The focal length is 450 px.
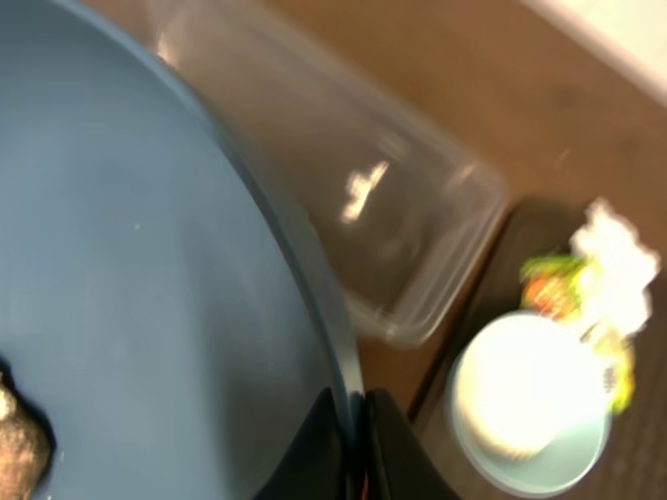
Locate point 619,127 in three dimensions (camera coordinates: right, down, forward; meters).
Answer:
(0.302, -0.130, 0.458)

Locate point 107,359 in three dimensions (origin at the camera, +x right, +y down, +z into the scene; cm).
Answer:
(-6.9, 3.3, 14.0)

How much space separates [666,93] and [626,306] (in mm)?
281

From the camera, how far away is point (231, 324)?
120 mm

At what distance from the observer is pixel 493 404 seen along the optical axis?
0.336 meters

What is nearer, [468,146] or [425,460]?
[425,460]

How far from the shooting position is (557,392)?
0.339 metres

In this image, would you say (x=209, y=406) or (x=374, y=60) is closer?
(x=209, y=406)

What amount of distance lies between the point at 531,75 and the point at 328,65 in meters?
0.214

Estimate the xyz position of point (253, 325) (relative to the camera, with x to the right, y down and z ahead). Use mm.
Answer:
(-20, 19, 116)

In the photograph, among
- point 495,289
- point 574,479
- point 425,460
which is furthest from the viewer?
point 495,289

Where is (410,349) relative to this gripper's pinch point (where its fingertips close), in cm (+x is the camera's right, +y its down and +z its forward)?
(5.7, 4.4, 25.6)

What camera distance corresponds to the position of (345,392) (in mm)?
77

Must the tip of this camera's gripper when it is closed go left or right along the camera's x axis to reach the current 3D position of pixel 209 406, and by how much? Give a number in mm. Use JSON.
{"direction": "left", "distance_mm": 38}

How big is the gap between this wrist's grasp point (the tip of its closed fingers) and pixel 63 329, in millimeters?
104

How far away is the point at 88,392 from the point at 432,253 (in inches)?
11.27

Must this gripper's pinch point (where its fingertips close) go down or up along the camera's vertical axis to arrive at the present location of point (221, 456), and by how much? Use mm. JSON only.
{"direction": "down", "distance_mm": 22}

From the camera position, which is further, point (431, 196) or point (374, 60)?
point (374, 60)

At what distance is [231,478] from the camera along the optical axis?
0.123 m

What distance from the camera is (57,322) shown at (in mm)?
147

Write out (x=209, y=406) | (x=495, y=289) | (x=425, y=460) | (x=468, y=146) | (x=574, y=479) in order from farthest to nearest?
(x=468, y=146) > (x=495, y=289) > (x=574, y=479) > (x=209, y=406) > (x=425, y=460)

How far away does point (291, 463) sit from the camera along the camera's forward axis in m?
0.063

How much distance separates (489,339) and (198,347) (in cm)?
26.8

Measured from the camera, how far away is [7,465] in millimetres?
137

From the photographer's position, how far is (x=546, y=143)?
0.435m

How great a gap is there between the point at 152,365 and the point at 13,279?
5.9 centimetres

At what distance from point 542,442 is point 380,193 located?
23.3 cm
